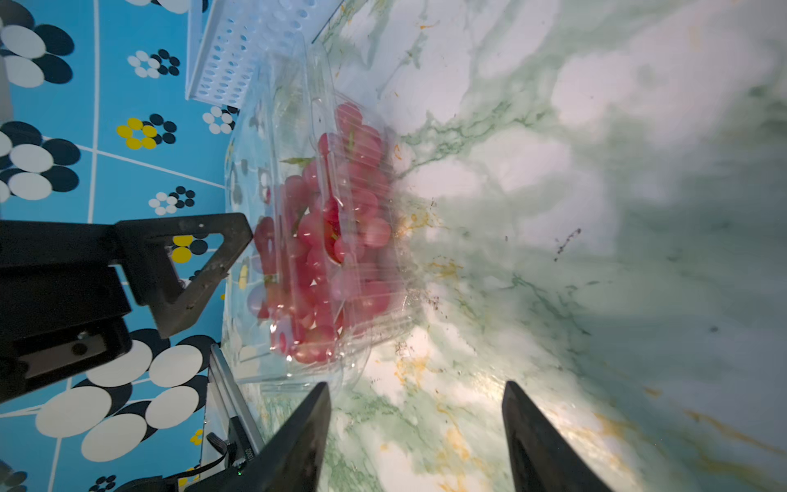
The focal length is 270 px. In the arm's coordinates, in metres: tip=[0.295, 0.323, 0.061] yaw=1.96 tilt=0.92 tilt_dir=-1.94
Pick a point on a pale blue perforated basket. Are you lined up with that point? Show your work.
Pale blue perforated basket: pixel (244, 28)
Spot straight below the gripper: (483, 364)
Error right in the image ~ -0.201 m
Error up in the image ~ 0.250 m
Image right, in the arm's axes = (cos(yaw), sin(yaw)) = (cos(1.96), sin(1.96)) = (-0.379, 0.925)
Image up, in the arm's axes = (-sin(yaw), cos(yaw)) = (-0.925, -0.379)
Move = error right * image right + error up * image up = -0.201 * (-0.379, 0.925) + 0.250 * (-0.925, -0.379) = (-0.155, -0.281) m
Goal = tip + move = (0.295, 0.323) + (-0.155, -0.281) = (0.140, 0.042) m
Distance to move = sqrt((-0.155)**2 + (-0.281)**2) = 0.321 m
Lined up (within 0.02 m)? 0.321 >= 0.02, so no
